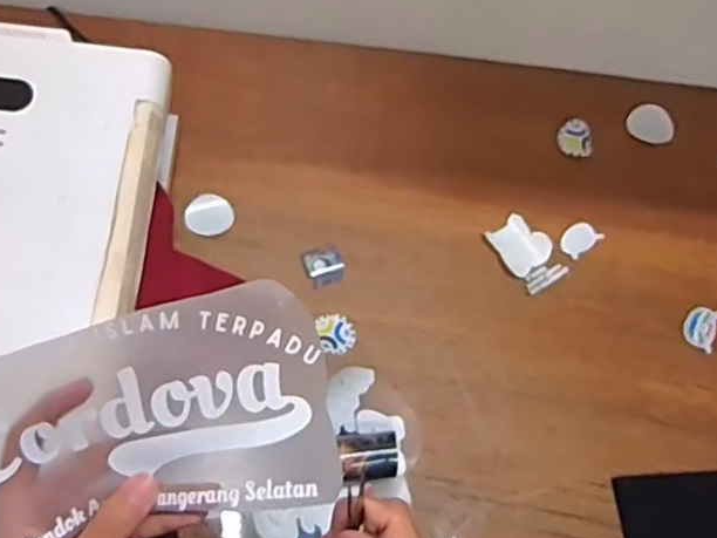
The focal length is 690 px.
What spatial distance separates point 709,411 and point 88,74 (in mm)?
848

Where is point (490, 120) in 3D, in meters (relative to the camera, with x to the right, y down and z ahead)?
(0.174, -0.206, 1.072)

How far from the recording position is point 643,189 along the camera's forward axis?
1.07 metres

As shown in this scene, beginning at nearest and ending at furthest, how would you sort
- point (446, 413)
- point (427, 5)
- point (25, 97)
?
1. point (25, 97)
2. point (446, 413)
3. point (427, 5)

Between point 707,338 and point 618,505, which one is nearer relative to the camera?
point 618,505

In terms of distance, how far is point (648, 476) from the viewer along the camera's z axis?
89.2 cm

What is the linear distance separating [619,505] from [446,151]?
50.7 cm

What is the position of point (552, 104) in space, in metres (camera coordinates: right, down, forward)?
(0.263, -0.229, 1.103)

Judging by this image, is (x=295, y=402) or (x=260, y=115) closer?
(x=295, y=402)

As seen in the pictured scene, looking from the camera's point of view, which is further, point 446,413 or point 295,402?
point 446,413

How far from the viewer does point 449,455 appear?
855 mm

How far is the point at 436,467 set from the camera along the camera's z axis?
2.775 ft

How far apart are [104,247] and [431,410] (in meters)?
0.44

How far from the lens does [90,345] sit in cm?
27.3

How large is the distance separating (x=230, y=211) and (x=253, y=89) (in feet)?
0.69

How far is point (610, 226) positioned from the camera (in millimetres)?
1034

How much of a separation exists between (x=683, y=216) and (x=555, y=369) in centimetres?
29.9

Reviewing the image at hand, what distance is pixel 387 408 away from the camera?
2.656ft

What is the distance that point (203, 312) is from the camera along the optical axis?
0.28 m

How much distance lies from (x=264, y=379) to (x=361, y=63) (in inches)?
33.90

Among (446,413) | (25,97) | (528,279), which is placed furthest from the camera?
(528,279)

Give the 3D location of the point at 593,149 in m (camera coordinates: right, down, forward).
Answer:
(0.311, -0.160, 1.075)

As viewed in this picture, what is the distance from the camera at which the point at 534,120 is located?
108.5 cm
